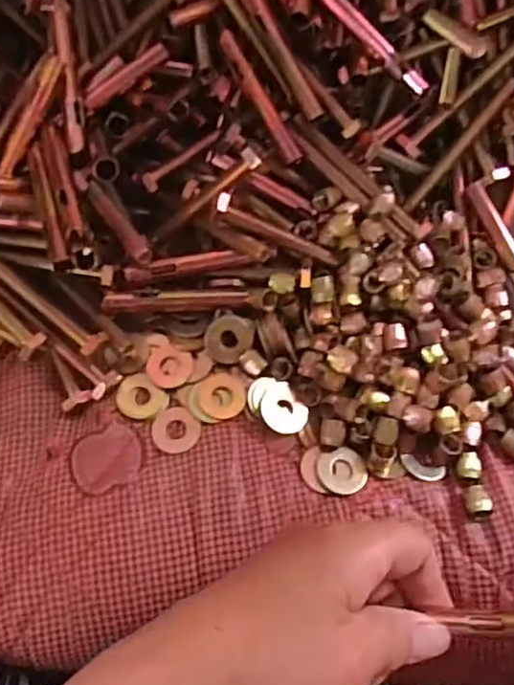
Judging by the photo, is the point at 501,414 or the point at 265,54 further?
the point at 265,54

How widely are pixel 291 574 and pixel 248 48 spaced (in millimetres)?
297

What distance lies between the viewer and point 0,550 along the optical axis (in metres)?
0.286

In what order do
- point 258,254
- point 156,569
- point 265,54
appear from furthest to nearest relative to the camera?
point 265,54 > point 258,254 > point 156,569

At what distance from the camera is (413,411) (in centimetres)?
31.0

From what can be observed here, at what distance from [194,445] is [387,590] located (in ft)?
0.364

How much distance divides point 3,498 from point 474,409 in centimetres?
23.8

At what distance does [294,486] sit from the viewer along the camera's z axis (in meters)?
0.305

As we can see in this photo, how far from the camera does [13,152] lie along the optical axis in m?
0.326

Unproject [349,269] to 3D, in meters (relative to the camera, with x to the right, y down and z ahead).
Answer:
(0.049, -0.039, 0.336)

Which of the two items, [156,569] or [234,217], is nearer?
[156,569]

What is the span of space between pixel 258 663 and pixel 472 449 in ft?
0.549

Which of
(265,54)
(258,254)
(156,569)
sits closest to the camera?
(156,569)

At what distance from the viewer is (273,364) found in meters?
0.330

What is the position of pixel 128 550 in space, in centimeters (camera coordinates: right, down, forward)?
(-6.0, 9.7, 29.0)

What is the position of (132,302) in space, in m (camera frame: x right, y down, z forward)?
(-0.065, -0.021, 0.326)

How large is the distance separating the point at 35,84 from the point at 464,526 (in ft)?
1.025

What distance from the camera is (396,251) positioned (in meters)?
0.329

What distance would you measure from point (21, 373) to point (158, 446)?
0.084 meters

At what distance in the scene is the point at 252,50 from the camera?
370mm

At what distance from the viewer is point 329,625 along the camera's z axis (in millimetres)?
213

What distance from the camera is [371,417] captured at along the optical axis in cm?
31.6
